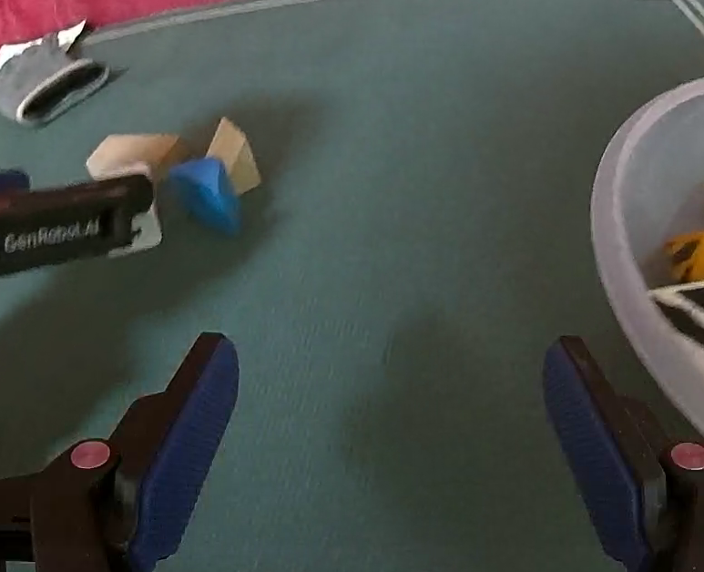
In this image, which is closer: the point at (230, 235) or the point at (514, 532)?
The point at (514, 532)
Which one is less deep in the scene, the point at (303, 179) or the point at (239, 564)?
The point at (239, 564)
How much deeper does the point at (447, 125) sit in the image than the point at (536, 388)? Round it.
Around 11 centimeters
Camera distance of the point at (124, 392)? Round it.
Around 20 centimeters
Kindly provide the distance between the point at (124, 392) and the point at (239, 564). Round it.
Around 8 centimeters
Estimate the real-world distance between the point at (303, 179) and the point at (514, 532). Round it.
Around 19 centimeters
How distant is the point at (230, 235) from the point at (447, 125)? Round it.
Around 13 centimeters
